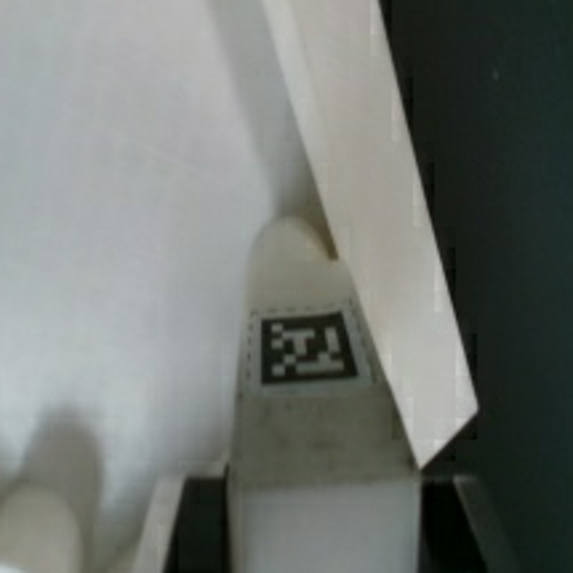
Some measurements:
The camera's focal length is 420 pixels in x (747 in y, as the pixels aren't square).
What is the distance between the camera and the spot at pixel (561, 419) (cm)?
Estimated at 17.9 cm.

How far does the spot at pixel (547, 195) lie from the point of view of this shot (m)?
It's about 0.159 m away.

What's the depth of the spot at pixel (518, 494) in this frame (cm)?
I'd estimate 18.5 cm.

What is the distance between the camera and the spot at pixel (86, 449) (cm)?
That's 16.3 cm.

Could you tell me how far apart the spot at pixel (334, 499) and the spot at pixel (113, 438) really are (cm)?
Approximately 12.4 cm.

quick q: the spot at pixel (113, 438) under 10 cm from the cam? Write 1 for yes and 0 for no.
0

